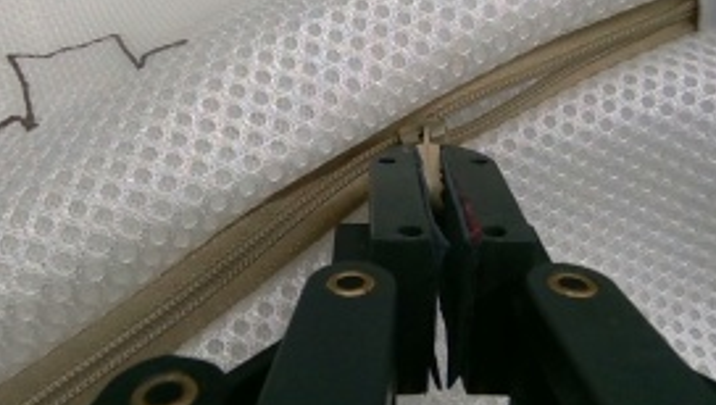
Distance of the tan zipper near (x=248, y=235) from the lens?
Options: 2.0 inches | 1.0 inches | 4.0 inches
4.0 inches
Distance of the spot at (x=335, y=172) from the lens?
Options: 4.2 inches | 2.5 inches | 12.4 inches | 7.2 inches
4.2 inches
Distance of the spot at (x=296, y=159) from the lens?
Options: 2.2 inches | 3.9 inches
3.9 inches
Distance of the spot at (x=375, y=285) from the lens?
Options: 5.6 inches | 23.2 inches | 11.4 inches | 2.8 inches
2.8 inches
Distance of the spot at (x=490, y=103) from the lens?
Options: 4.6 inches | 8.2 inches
4.6 inches
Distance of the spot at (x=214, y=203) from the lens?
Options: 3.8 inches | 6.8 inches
3.8 inches
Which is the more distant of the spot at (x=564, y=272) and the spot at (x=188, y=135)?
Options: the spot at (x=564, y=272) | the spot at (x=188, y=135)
the spot at (x=188, y=135)
